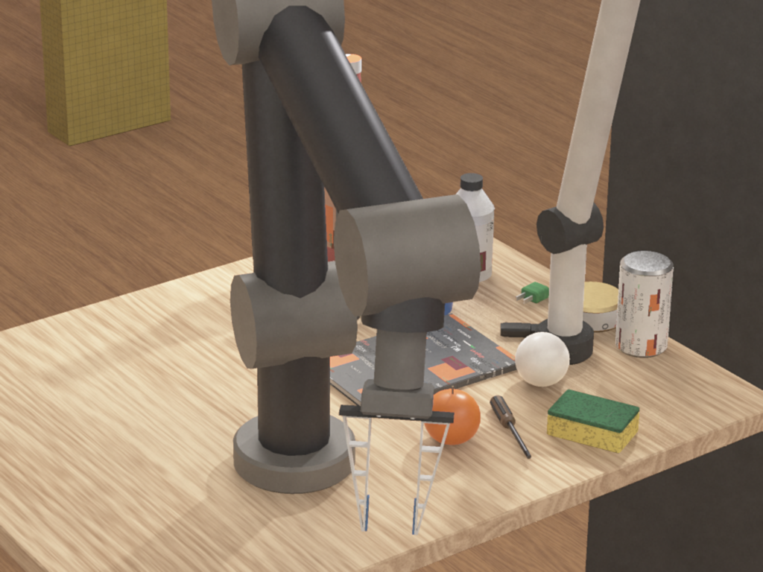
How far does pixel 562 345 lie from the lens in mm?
2793

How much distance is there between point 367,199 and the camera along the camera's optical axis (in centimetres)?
225.7

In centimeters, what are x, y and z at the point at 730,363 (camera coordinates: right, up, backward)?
(51.8, -11.5, -338.9)

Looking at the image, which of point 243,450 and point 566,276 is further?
point 566,276

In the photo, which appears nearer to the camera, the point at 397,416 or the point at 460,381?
the point at 397,416

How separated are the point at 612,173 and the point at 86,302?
6.166 feet

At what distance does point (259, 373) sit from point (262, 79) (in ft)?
1.15

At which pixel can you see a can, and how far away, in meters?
[644, 304], 2.844 meters

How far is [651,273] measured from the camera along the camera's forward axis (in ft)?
9.28

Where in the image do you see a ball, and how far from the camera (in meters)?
(542, 359), 2.773 meters

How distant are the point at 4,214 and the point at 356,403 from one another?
286.7 centimetres

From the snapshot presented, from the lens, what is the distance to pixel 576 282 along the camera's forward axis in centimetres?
282.7

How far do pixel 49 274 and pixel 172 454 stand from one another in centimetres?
259.4

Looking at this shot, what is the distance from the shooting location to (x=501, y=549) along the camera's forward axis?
13.776 ft

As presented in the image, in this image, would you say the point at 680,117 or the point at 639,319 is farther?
the point at 680,117

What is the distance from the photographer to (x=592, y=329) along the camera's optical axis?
2881 millimetres

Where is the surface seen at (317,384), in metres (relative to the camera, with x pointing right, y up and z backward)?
(-0.072, -0.111, -2.563)

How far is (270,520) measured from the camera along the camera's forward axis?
99.86 inches

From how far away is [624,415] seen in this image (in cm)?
268.5
